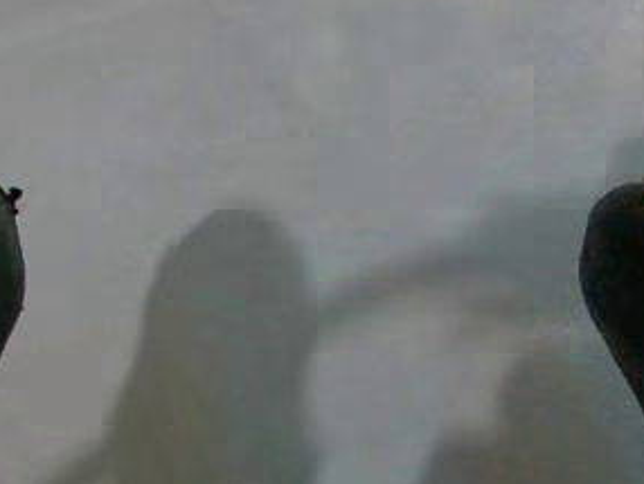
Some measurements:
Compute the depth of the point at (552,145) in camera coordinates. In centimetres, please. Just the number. 18.1
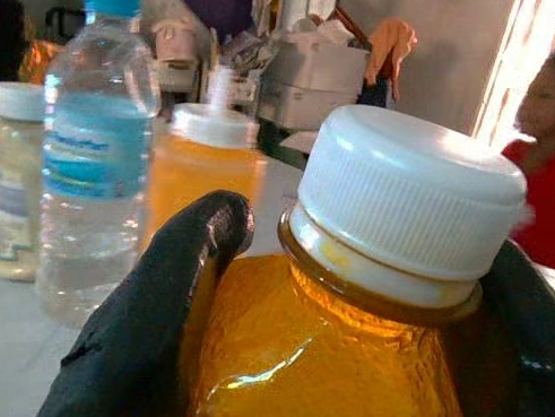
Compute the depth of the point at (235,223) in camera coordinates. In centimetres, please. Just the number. 8.1
